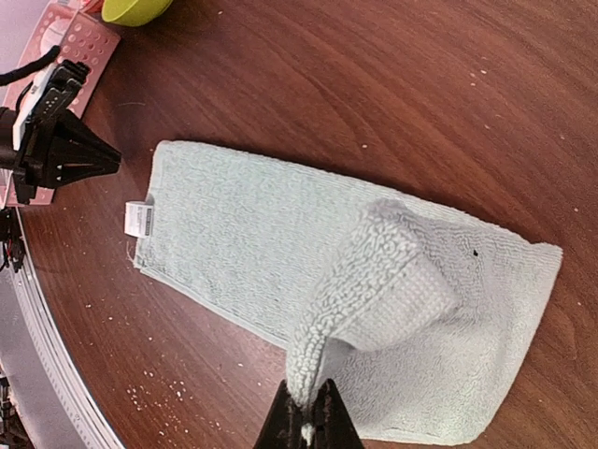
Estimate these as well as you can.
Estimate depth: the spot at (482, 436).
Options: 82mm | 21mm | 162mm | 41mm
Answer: 162mm
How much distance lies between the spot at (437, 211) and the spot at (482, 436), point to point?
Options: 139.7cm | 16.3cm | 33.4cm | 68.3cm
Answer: 16.3cm
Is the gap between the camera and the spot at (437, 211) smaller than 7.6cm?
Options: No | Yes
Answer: No
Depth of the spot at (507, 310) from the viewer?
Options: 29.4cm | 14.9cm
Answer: 14.9cm
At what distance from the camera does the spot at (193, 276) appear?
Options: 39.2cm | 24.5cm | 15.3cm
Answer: 24.5cm
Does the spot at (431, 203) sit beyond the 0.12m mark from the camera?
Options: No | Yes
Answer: Yes
